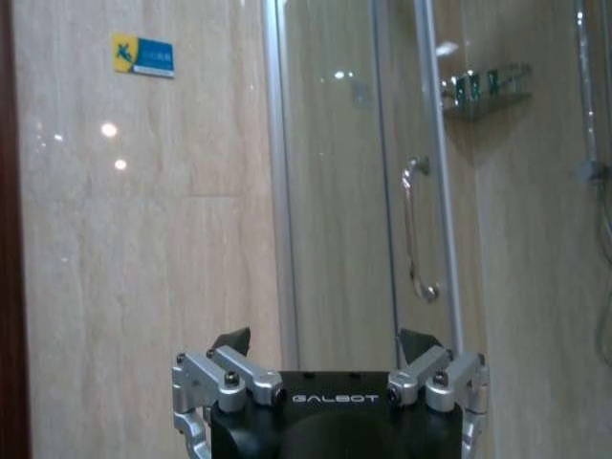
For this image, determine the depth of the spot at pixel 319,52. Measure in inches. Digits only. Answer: 26.9
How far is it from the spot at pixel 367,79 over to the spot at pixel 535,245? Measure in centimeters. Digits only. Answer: 88.3
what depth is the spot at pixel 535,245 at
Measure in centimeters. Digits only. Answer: 104.8
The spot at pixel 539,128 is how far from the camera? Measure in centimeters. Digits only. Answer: 102.7
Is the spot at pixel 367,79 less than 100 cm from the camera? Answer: Yes
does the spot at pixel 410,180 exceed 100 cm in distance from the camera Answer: No
